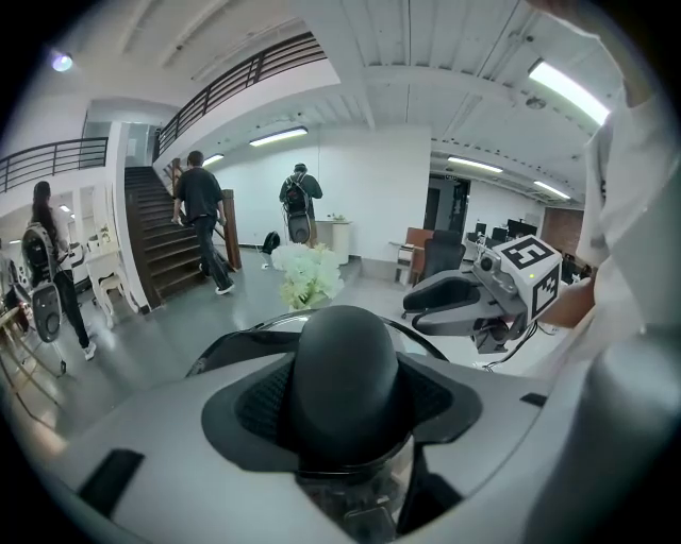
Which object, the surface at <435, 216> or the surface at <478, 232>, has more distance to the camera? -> the surface at <435, 216>
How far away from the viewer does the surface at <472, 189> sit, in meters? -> approximately 3.67 m
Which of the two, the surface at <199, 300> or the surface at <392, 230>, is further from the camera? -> the surface at <392, 230>
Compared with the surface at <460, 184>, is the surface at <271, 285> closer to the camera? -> yes
